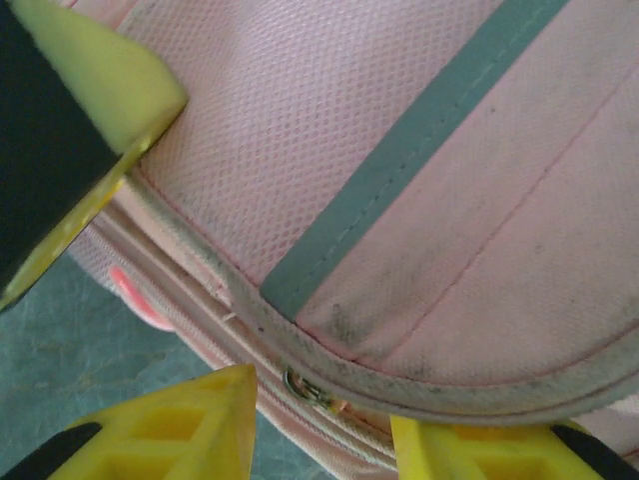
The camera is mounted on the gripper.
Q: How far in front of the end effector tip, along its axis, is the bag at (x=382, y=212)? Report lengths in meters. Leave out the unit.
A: 0.005
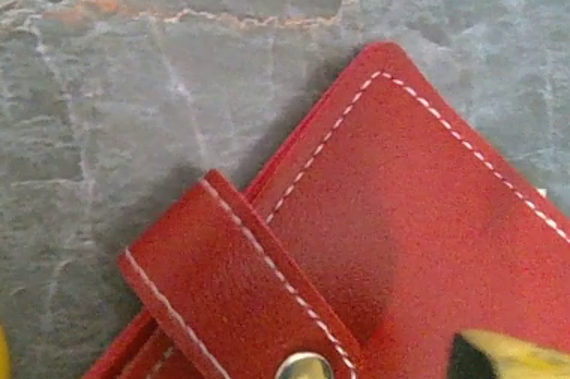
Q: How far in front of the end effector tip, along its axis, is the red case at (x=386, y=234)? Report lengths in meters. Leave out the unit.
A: 0.018
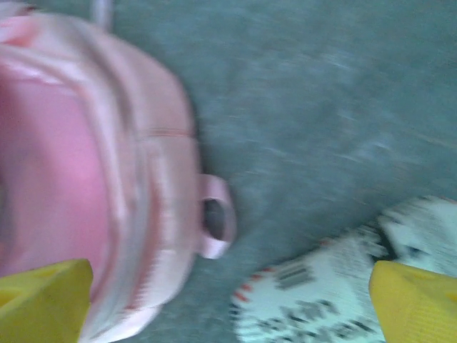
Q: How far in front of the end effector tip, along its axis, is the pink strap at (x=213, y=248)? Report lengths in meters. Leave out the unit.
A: 0.101
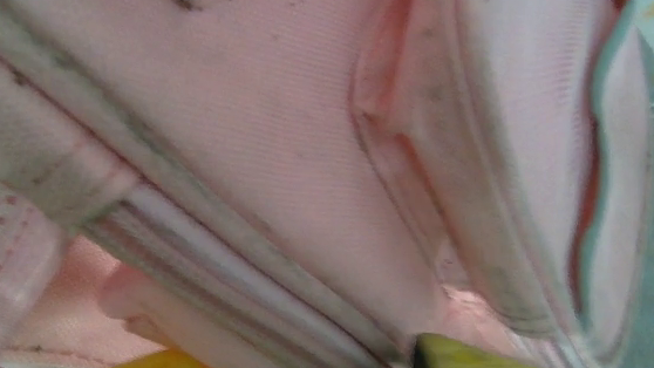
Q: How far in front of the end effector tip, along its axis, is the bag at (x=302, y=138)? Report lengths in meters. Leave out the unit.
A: 0.011
